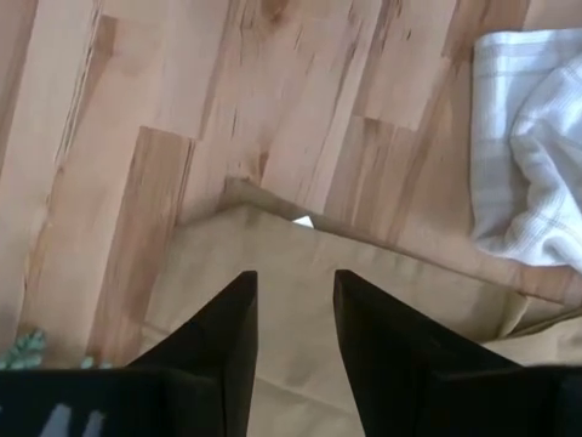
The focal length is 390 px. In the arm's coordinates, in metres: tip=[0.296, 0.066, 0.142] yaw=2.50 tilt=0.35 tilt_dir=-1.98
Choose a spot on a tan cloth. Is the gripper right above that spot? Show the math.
Tan cloth: at (300, 295)
Spot straight below the gripper: (298, 242)
Gap right in the image ≈ 0.002 m
Gap up in the image ≈ -0.034 m
Image right, in the arm's axes = (cos(yaw), sin(yaw)) = (cos(2.50), sin(2.50)) = (-0.801, 0.598)
Image up, in the arm's axes = (-sin(yaw), cos(yaw)) = (-0.598, -0.801)
Move = gap right × image right + gap up × image up = 0.002 × (-0.801, 0.598) + (-0.034) × (-0.598, -0.801) = (0.019, 0.028) m
Goal = tip + move = (0.296, 0.066) + (0.019, 0.028) = (0.315, 0.094) m
Distance to move = √(0.019² + 0.028²) = 0.034 m
Lined up (within 0.02 m)? 0.034 ≥ 0.02, so no
